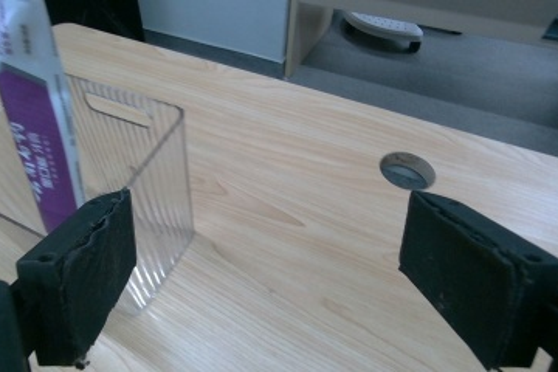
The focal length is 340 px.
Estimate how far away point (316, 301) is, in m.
0.236
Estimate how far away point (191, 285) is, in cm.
24.3
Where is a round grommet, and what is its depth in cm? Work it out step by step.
Pixel: (406, 168)
Endpoints: (380, 171), (434, 171)
Apparent span = 434 - 380 = 54 px
True span ≈ 5.0 cm
Distance from the camera = focal length · true span / apparent span = 340 · 5.0 / 54 = 31.5 cm
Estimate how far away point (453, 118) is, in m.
1.279
